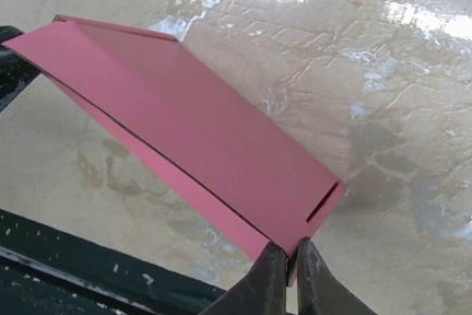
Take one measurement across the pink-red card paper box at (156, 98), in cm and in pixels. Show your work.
Real size ≈ 12.8 cm
Edges: (61, 16), (313, 234)
Size in pixels = √((313 − 61)² + (234 − 16)²) = 333 px
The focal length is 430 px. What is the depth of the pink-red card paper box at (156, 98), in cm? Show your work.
Depth = focal length × real size / size in pixels = 430 × 12.8 / 333 = 16.5 cm
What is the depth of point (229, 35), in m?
0.227
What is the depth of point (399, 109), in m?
0.214
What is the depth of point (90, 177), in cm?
27.0
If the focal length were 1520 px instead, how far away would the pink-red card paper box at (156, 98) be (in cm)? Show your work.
Depth = focal length × real size / size in pixels = 1520 × 12.8 / 333 = 58.4 cm
